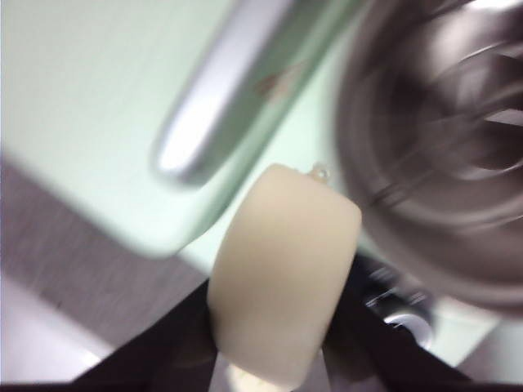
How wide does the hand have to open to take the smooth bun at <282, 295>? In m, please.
roughly 0.031 metres

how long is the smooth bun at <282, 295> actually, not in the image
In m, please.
0.051 metres.

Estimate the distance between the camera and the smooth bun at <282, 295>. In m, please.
It's 0.084 metres away.

